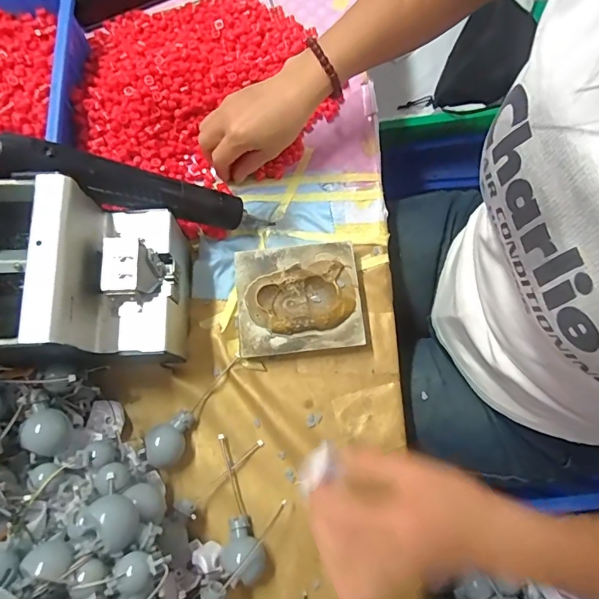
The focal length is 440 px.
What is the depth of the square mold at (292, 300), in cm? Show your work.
Endpoints: (237, 310), (361, 297)
Physical span ≈ 11.7 cm
Span in the image = √((361 - 237)² + (310 - 297)²) = 125 px
Distance = focal length · physical span / span in the image = 440 · 11.7 / 125 = 41.2 cm
